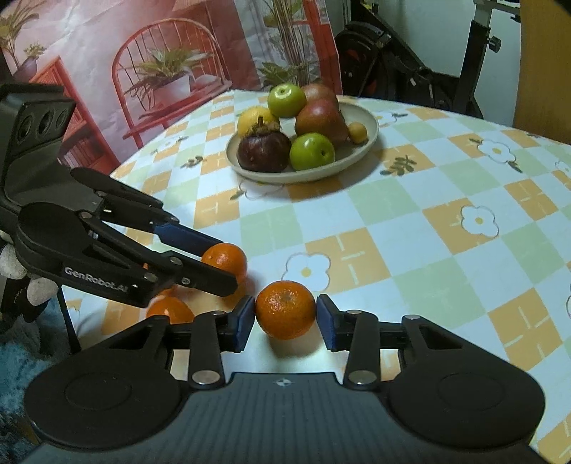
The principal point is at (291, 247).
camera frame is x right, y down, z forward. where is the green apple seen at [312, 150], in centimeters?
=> (2.7, -8.2, 24.7)
